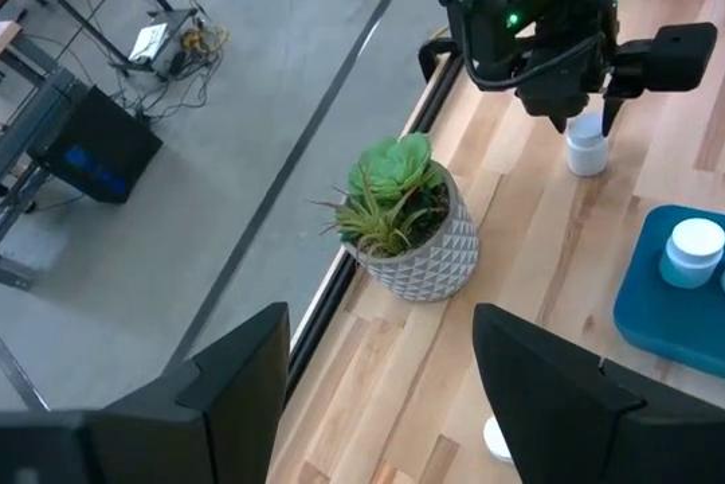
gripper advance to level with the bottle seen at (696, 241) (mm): 248
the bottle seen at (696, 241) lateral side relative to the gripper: right
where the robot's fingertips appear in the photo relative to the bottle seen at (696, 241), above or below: below
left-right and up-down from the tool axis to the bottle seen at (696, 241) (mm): right by 288; down by 65
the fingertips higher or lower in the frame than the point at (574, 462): higher
